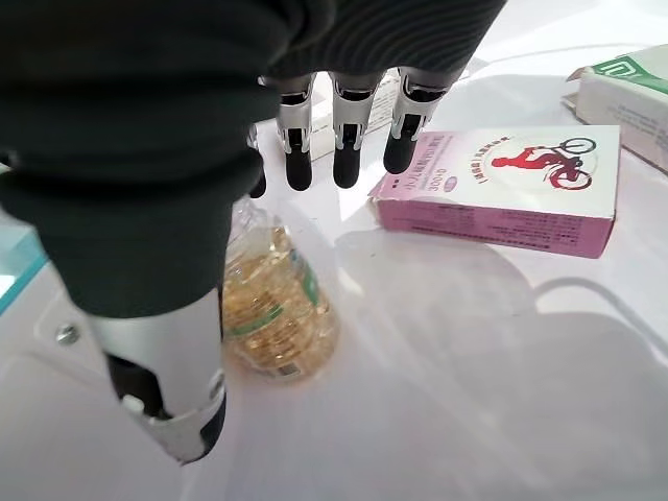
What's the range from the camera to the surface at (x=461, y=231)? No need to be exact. 17 centimeters
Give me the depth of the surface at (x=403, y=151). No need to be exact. 15 centimeters
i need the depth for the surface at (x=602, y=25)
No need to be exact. 27 centimeters
